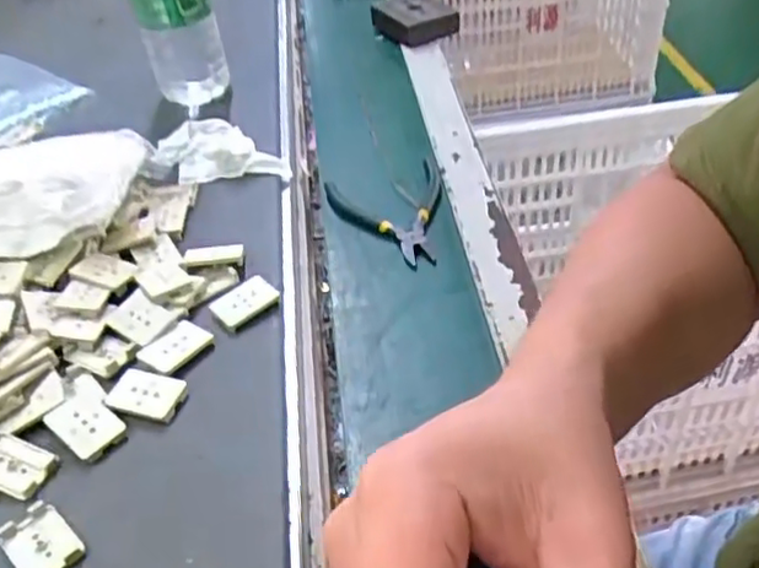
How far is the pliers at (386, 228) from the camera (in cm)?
57.7
